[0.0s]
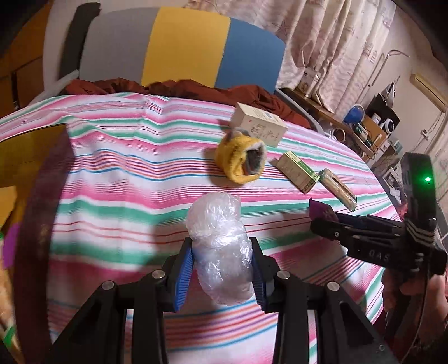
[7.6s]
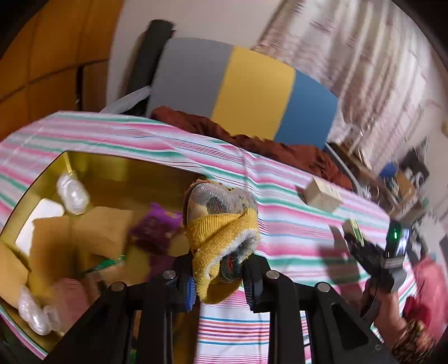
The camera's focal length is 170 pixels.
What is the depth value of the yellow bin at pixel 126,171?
Its depth is about 24.7 cm.

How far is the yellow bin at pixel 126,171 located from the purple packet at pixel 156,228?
Best guess: 12.0 cm.

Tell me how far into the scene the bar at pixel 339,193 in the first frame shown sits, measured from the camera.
It's 28.9 cm away.

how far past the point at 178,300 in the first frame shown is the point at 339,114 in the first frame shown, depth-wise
Something like 119.8 cm.

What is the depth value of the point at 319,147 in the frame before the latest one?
The point at 319,147 in the frame before the latest one sits about 43.1 cm away.

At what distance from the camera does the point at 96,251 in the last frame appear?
That's 15.3 cm.

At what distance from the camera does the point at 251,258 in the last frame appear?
Estimated at 8.9 cm.

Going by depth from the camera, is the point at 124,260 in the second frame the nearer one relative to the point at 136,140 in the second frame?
yes

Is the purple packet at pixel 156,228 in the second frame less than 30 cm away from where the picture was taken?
yes

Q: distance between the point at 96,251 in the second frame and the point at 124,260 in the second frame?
Approximately 3.6 cm.

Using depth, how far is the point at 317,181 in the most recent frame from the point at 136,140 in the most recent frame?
roughly 43.7 cm

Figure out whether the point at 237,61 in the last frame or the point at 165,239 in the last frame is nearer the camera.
Going with the point at 165,239 in the last frame.

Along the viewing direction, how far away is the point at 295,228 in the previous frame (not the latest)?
It's roughly 20.2 cm from the lens.

